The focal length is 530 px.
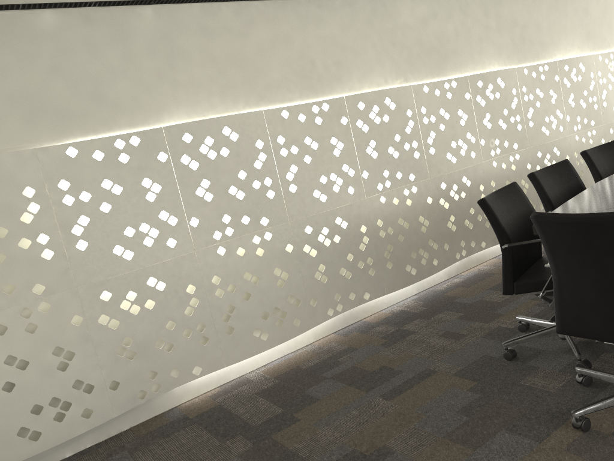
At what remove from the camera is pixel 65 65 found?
249 cm

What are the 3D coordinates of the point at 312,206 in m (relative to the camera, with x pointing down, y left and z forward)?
(-0.14, -0.03, 3.16)

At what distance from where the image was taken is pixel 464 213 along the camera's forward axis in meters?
3.91

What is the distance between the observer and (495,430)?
1.92 metres

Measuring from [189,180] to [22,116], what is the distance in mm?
806

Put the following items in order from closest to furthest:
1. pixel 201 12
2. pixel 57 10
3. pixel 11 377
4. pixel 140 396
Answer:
pixel 11 377
pixel 57 10
pixel 140 396
pixel 201 12

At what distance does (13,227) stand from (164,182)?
0.71m

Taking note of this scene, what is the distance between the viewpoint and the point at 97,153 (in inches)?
101

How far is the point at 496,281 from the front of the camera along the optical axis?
141 inches

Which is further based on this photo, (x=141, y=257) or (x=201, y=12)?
(x=201, y=12)

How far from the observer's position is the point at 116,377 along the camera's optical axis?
2.55m

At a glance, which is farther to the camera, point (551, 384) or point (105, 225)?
point (105, 225)

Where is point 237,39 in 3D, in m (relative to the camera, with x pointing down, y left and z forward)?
(-1.07, 0.39, 2.98)

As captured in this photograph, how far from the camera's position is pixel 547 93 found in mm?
4507

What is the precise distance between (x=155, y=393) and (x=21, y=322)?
28.6 inches

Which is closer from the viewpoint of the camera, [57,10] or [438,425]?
[438,425]

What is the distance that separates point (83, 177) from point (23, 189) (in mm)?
256

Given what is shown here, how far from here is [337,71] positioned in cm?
336

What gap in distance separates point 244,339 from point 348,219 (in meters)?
0.97

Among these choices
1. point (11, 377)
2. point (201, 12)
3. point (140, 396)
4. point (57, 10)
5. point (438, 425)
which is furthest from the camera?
point (201, 12)

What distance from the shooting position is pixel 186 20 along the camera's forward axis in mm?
2813

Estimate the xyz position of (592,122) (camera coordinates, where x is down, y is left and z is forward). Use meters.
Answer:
(-1.01, -2.68, 4.99)

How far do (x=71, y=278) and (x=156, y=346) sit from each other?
1.83 ft
